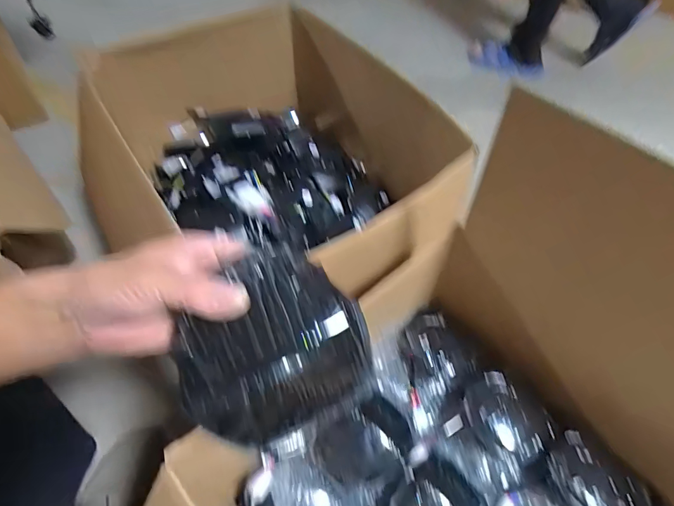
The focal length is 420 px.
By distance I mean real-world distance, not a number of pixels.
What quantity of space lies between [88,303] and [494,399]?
49.8 centimetres

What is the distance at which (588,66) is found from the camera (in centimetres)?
147.1

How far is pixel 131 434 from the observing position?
0.81 metres

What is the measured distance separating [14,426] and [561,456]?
612mm

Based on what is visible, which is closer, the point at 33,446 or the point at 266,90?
the point at 33,446

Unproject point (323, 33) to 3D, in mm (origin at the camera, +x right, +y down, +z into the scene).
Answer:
(-25, -425, 806)

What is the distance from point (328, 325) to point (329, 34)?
2.405ft

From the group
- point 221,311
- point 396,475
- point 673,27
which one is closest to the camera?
point 221,311

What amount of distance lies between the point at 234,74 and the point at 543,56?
3.497 ft

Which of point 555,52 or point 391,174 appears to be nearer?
point 391,174

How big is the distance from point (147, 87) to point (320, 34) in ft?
1.75

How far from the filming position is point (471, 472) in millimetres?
559

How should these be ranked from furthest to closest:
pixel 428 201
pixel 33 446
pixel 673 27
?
pixel 673 27 → pixel 428 201 → pixel 33 446

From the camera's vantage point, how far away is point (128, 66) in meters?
1.05

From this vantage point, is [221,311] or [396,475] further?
[396,475]

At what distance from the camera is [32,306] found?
0.28 m

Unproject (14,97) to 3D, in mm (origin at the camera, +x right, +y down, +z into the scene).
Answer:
(-903, -436, 1215)

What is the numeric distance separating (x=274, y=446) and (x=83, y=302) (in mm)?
349

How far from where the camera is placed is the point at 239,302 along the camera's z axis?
26.7 centimetres

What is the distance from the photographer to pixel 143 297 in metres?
0.27

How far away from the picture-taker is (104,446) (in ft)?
2.62

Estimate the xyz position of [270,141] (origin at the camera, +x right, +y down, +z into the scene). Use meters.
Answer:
(-0.153, -0.260, 0.979)

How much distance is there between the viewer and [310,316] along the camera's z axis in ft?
0.87
